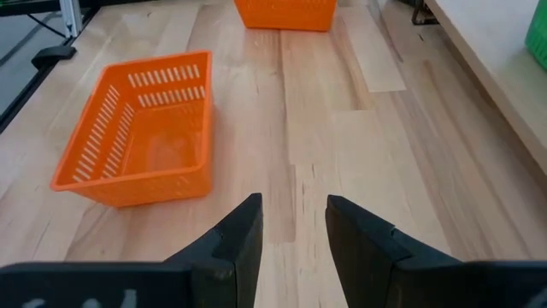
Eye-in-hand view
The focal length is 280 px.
On the screen, to get to the orange basket at 135,161, which vertical direction does the green basket at 536,38 need to take?
Down.
Estimate the width of the orange basket at 135,161: is it above 53 mm?
Yes.
In the wrist camera image, does the orange basket at 135,161 need to be moved right or left to be at the green basket at 536,38?
Right.
